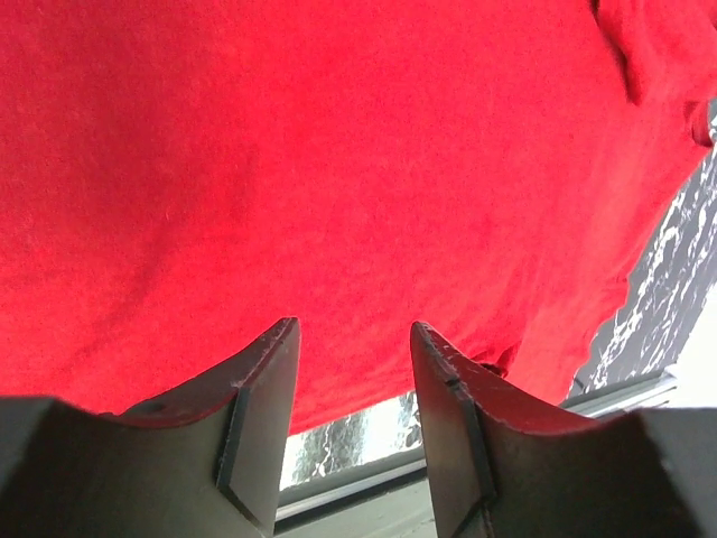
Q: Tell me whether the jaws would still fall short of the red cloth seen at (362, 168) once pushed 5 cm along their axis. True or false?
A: True.
